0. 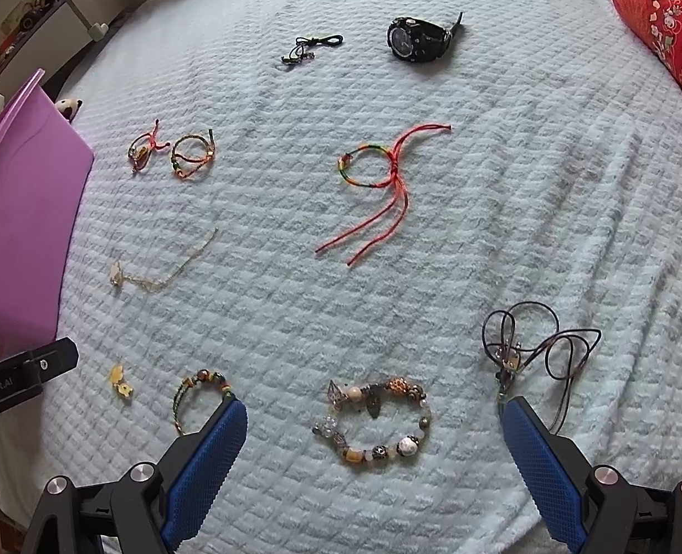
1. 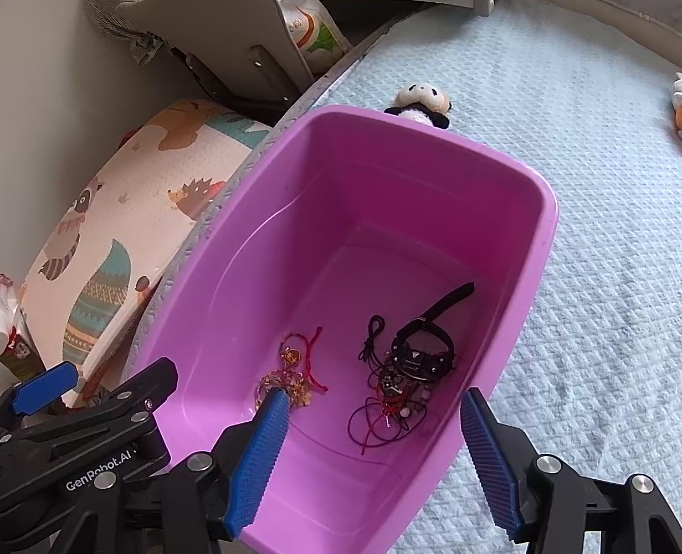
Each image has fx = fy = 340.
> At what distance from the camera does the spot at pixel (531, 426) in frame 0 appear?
0.085 m
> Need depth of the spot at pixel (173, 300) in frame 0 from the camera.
0.268 m
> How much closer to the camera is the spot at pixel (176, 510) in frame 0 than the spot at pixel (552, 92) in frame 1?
0.416 m
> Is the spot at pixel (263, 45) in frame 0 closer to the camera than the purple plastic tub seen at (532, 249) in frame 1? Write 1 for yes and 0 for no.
0
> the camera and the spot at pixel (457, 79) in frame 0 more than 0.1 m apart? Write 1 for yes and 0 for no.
1
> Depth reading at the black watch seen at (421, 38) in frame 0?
0.298 m
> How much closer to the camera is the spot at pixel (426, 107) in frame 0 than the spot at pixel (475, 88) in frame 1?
0.223 m
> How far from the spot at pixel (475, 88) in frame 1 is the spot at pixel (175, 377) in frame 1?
0.620 m
